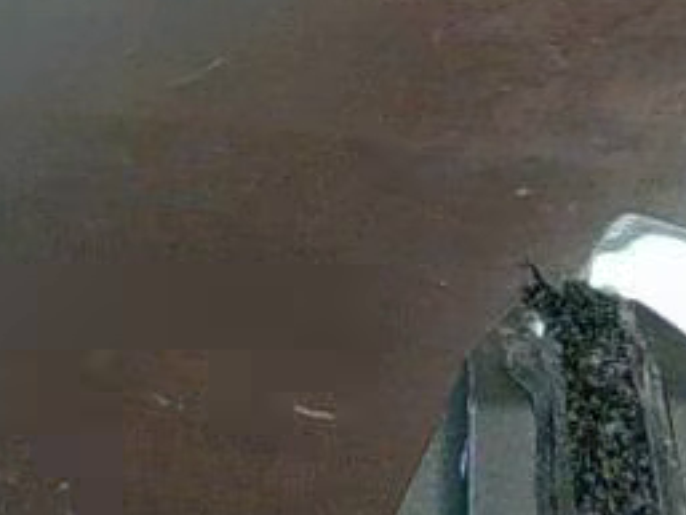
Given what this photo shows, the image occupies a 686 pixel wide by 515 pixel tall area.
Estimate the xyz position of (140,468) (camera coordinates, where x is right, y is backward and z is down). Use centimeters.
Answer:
(-2.7, -15.3, 2.8)

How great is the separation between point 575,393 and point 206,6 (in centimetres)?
15.5

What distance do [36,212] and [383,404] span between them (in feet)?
0.27

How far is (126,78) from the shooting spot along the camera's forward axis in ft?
0.71

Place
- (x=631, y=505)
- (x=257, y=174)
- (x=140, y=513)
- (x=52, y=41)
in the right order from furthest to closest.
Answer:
1. (x=52, y=41)
2. (x=257, y=174)
3. (x=140, y=513)
4. (x=631, y=505)

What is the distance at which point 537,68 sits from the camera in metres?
0.18

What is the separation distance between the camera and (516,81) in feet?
0.58

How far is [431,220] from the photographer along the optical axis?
6.44 inches

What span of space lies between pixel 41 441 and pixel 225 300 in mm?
32

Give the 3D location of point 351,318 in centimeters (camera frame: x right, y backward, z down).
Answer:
(0.1, -15.7, 0.9)

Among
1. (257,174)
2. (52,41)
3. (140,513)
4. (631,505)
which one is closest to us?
(631,505)

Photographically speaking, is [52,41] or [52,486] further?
[52,41]

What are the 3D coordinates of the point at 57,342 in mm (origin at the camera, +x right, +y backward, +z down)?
(-44, -175, 13)

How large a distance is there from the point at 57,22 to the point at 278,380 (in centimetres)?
11.9

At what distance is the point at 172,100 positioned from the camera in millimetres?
206

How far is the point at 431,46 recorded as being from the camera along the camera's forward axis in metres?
0.19

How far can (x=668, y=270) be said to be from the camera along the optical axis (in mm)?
142

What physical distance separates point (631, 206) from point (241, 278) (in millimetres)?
60

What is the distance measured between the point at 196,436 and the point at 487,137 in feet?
0.21

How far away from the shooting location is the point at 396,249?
0.16 meters

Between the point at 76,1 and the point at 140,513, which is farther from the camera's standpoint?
the point at 76,1

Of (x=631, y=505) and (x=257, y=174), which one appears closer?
(x=631, y=505)

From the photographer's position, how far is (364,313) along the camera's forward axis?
0.513 feet
